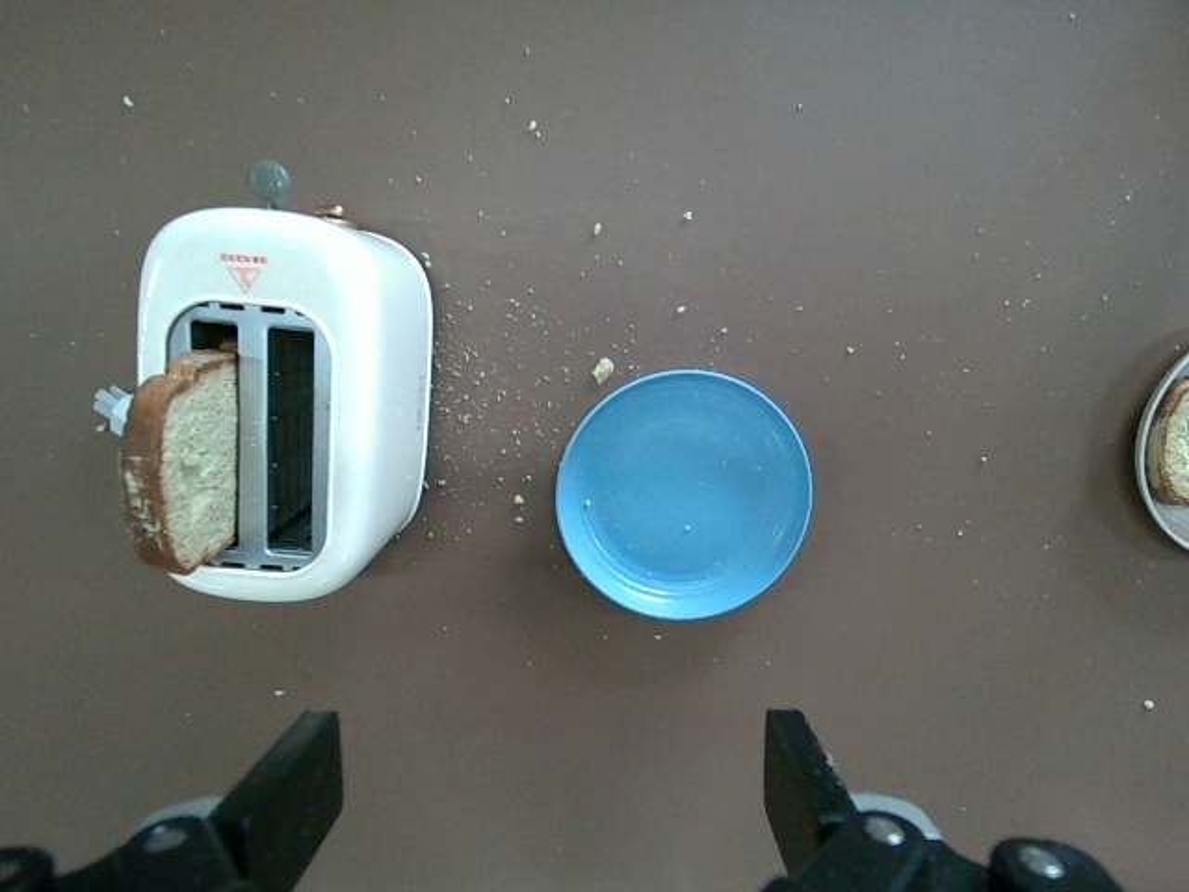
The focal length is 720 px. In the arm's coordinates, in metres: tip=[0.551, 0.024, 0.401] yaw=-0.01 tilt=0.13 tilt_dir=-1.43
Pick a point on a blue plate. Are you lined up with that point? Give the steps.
Blue plate: at (682, 493)
Where the gripper would land: (576, 428)
Error right in the image ≈ 0.083 m
Error up in the image ≈ -0.058 m
Image right, in the arm's axes = (cos(yaw), sin(yaw)) = (cos(-0.01), sin(-0.01)) = (1.000, -0.010)
Image up, in the arm's axes = (-sin(yaw), cos(yaw)) = (0.010, 1.000)
Move = error right * image right + error up * image up = 0.083 * (1.000, -0.010) + (-0.058) * (0.010, 1.000) = (0.082, -0.059) m
Target = tip + move = (0.551, 0.024) + (0.082, -0.059) = (0.633, -0.035) m
Distance to move = sqrt(0.082^2 + (-0.059)^2) = 0.101 m
Lined up (within 0.02 m)? 0.101 >= 0.02, so no
